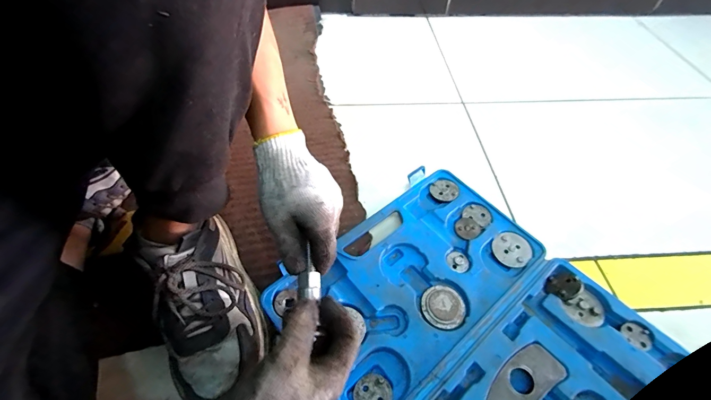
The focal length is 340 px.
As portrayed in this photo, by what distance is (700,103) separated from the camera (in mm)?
725

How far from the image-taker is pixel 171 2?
0.555 feet

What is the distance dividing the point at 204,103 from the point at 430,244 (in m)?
0.340

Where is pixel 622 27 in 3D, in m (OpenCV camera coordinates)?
(0.749, -0.483, 0.941)

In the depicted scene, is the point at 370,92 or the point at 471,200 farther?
the point at 370,92

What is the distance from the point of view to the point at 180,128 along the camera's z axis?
0.228 m

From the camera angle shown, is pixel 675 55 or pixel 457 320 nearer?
pixel 457 320

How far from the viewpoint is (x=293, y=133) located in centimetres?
34.8

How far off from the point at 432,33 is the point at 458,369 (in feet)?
2.842

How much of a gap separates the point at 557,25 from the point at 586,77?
171 millimetres

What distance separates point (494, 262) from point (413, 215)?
5.04 inches

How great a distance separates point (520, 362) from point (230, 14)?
420 mm

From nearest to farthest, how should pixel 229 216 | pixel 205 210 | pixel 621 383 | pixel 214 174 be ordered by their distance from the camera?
1. pixel 214 174
2. pixel 205 210
3. pixel 621 383
4. pixel 229 216

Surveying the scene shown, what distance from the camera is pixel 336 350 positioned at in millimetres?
294

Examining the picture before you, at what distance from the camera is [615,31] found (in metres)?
0.933

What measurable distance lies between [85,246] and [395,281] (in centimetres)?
41.1

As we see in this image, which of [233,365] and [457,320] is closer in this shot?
[233,365]

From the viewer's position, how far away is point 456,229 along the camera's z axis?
485 millimetres

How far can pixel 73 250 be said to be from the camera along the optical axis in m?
0.425

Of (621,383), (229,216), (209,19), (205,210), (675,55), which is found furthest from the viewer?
(675,55)

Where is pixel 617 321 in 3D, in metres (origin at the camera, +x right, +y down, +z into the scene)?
(0.317, 0.147, 0.407)

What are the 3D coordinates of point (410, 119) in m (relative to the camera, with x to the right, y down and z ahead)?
(0.127, -0.187, 0.777)

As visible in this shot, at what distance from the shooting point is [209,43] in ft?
0.633
